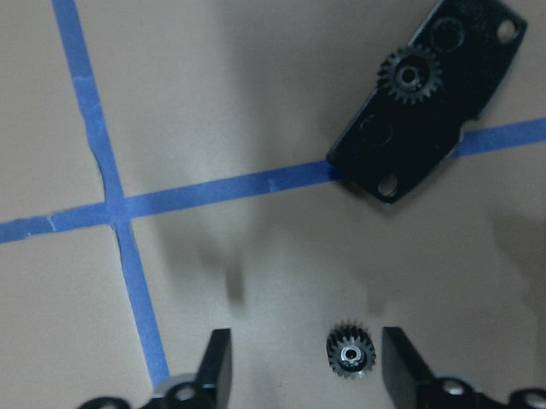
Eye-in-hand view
fingertips to the small black bearing gear near <351, 351>: 3.2 cm.
L/R offset from the gripper to the flat black plate near <455, 95>: Right 5.8 cm.
fingertip plane to the flat black plate near <455, 95>: 0.7 cm.
Cam-frame gripper up/down to face the flat black plate near <455, 95>: Up.
